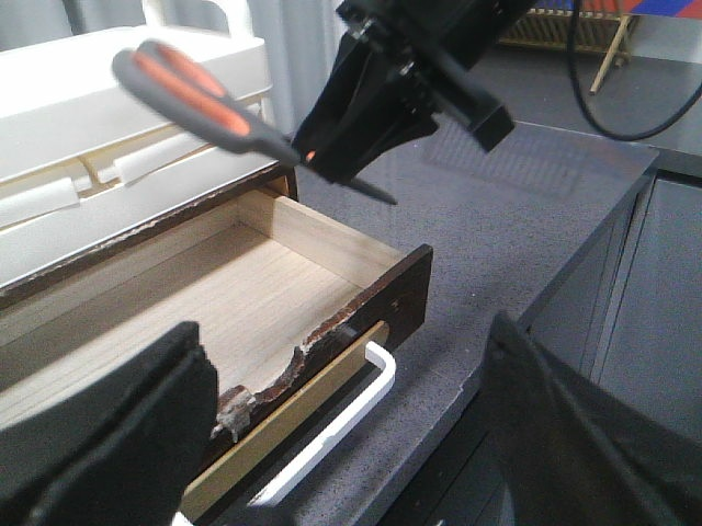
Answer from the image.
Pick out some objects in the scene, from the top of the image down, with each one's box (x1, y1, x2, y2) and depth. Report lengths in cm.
1. white plastic drawer unit: [0, 27, 432, 519], 38.9 cm
2. wooden drawer box: [0, 167, 431, 518], 47.2 cm

